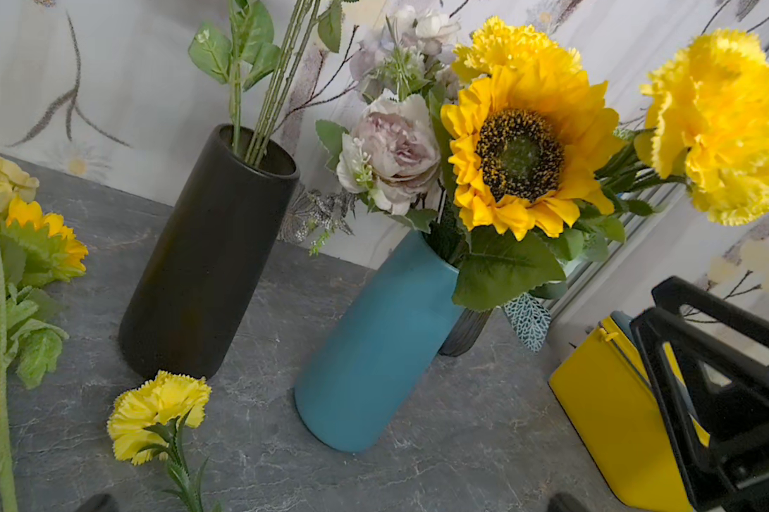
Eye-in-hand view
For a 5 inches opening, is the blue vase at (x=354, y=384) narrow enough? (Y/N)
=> Y
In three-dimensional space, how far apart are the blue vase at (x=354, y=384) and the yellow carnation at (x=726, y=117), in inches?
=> 12.2 inches
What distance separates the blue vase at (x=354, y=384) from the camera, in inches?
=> 16.3 inches
